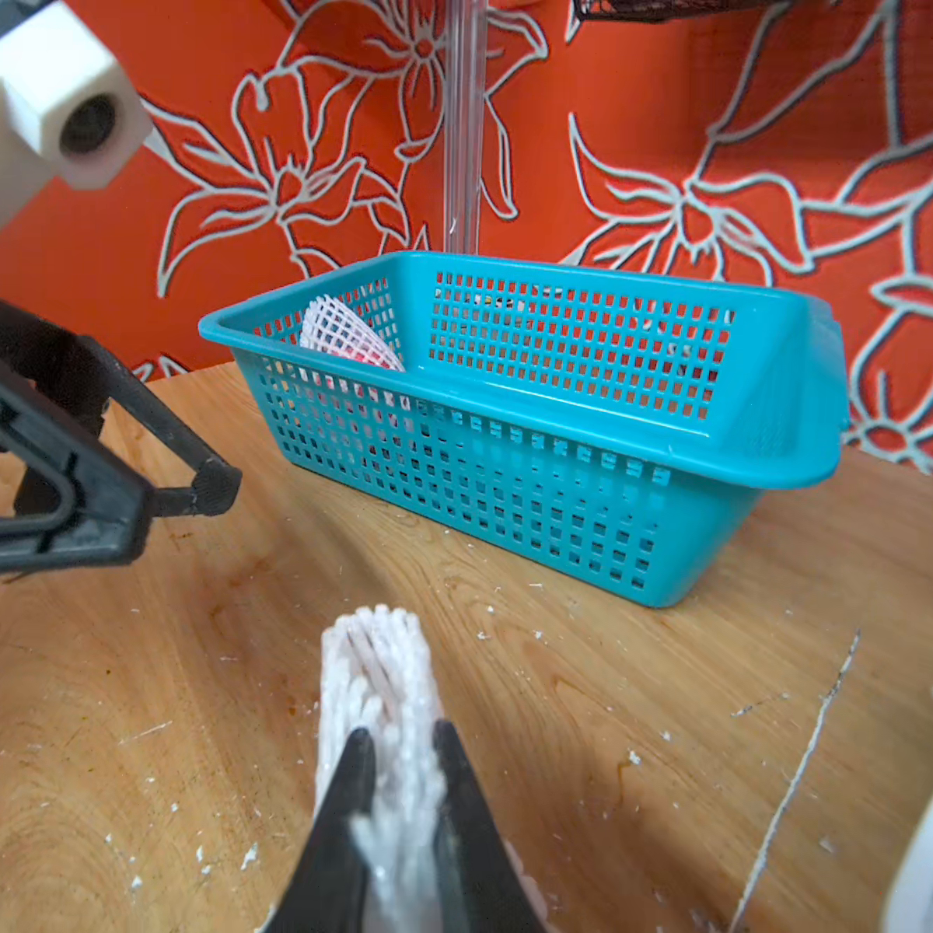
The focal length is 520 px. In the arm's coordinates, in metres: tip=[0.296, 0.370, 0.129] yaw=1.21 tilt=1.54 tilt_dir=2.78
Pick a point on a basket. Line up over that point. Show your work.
Basket: pixel (630, 367)
Where the gripper would land: (407, 753)
Offset right in the picture: about 0.181 m
Offset up in the picture: about 0.351 m
Picture right, in the arm's axes = (cos(yaw), sin(yaw)) = (cos(1.21), sin(1.21)) = (0.353, 0.936)
Picture up, in the arm's axes = (-sin(yaw), cos(yaw)) = (-0.936, 0.353)
Move = offset right * picture right + offset up * picture up = 0.181 * (0.353, 0.936) + 0.351 * (-0.936, 0.353) = (-0.265, 0.293) m
Goal = tip + move = (0.296, 0.370) + (-0.265, 0.293) = (0.031, 0.663) m
Length of the move = sqrt((-0.265)^2 + 0.293^2) = 0.395 m
Lined up to begin with (within 0.02 m)? 0.395 >= 0.02, so no
